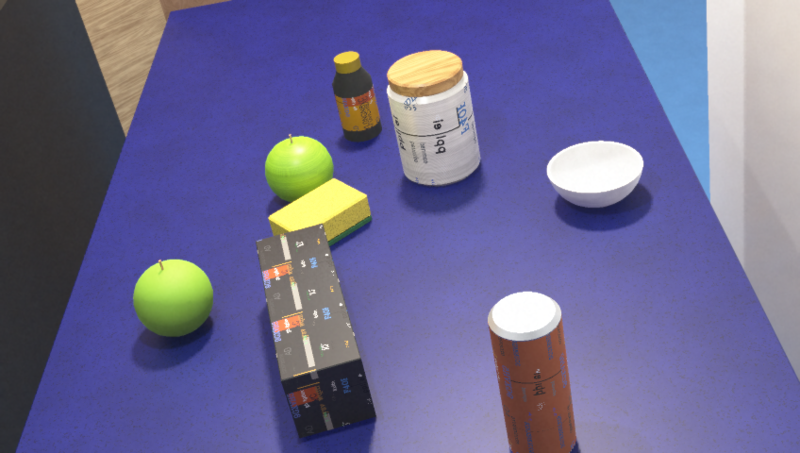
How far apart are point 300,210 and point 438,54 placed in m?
0.225

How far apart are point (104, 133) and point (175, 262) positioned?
2.741ft

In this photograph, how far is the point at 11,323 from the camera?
1.334 m

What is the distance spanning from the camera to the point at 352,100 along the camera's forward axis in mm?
1266

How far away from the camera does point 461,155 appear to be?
116.6 centimetres

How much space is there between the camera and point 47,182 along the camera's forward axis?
4.990 feet

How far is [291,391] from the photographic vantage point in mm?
875

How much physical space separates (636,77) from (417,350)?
519mm

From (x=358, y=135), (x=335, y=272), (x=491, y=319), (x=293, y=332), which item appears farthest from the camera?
(x=358, y=135)

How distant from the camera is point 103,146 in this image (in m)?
1.781

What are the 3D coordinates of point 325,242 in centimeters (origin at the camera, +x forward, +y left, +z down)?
(101.7, 7.0, 1.5)

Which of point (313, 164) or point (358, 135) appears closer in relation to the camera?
point (313, 164)

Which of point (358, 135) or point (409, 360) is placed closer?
point (409, 360)

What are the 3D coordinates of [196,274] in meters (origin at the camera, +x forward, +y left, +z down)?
(1.027, 0.193, 0.045)

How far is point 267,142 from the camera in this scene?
1.337 metres

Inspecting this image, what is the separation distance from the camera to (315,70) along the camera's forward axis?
1482mm

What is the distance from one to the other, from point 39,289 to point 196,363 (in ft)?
1.682
